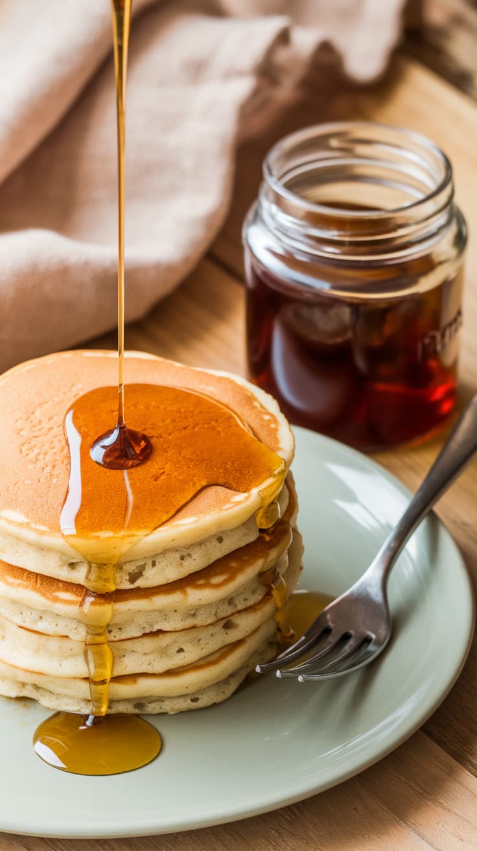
1. For this image, determine the depth of the jar rim seen at (x=368, y=138). A rough figure will do. Say it as you would aloud.
sixty-one centimetres
2. Please tell me the depth of the glass jar seen at (x=356, y=283) as seen from the camera. A rough figure will do. Say it as you would aloud.
fifty-five centimetres
3. distance the glass jar seen at (x=356, y=283) and pixel (x=312, y=347)
A rough figure will do. Say it as you would aloud.
three centimetres
4. Depth to pixel (x=417, y=464), please. A rough figure will do. Say it as you would aloud.
fifty-seven centimetres
5. Quick one: depth of pixel (x=312, y=347)? A rough figure will do. Say it as you would aloud.
fifty-six centimetres
